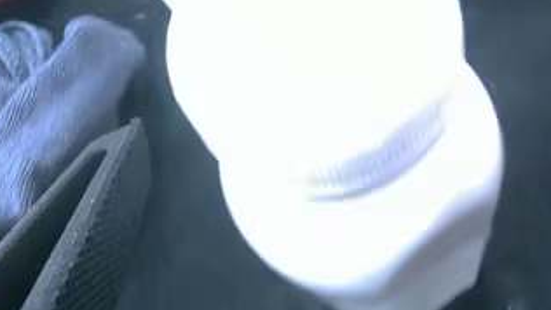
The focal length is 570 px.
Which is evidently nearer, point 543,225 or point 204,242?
point 543,225

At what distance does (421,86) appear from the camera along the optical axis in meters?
0.068

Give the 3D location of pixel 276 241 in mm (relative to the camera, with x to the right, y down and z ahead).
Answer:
(0, 15, 101)

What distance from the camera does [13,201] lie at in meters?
0.201

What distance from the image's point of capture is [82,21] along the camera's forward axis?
0.228 meters

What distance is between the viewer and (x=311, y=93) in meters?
0.070

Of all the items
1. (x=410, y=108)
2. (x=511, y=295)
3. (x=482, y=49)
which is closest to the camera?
(x=410, y=108)

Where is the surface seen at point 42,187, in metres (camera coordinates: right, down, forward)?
(-0.081, 0.012, 0.204)

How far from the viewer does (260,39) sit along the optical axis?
0.074 meters

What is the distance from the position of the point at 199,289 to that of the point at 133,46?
0.101m

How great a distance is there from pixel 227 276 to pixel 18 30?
132 mm

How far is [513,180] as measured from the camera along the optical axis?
20.2 centimetres

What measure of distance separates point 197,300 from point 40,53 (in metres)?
0.113

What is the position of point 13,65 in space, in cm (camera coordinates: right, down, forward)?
(-10.1, -3.5, 22.7)

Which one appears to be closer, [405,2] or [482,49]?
[405,2]

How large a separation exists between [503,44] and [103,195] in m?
0.179

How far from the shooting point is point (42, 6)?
0.999ft

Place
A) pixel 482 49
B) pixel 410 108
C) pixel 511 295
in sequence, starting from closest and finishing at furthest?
pixel 410 108 → pixel 511 295 → pixel 482 49

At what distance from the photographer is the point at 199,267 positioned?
0.738 ft

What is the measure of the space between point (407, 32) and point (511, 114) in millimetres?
160

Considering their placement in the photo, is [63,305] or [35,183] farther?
[35,183]

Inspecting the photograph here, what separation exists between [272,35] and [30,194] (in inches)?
6.16

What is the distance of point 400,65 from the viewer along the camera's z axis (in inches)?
2.70
